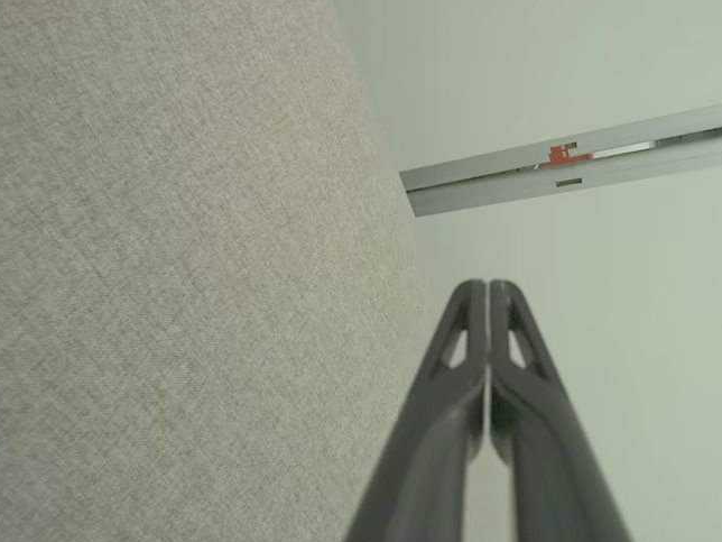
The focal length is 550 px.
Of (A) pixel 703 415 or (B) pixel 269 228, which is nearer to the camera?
(B) pixel 269 228

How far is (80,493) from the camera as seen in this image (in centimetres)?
16.6

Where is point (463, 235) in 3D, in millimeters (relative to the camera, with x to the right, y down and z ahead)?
(153, -55, 811)

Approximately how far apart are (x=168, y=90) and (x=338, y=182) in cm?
11.7

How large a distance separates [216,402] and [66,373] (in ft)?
0.185

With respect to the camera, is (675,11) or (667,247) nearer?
(675,11)

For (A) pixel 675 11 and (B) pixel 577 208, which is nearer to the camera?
(A) pixel 675 11

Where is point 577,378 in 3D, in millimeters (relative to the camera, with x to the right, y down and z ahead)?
(365, 183, 881)

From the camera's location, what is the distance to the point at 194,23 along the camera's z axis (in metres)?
0.232

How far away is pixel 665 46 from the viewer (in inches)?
23.03

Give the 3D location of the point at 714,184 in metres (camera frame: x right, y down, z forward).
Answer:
(0.463, -0.115, 0.649)

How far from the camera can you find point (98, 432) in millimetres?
172

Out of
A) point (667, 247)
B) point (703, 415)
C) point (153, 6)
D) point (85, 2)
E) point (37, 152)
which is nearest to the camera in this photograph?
point (37, 152)

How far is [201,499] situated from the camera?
199 millimetres

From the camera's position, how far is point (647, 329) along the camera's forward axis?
2.612 feet

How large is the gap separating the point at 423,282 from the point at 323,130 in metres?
0.150

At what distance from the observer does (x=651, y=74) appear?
605 millimetres

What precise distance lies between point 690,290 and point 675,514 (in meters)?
0.557

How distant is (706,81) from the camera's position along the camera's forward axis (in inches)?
23.13

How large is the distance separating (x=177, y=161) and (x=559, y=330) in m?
0.754

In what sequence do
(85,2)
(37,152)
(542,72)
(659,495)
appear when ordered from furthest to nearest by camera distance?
1. (659,495)
2. (542,72)
3. (85,2)
4. (37,152)

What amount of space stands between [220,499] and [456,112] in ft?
1.998

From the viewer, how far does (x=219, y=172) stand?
0.229m
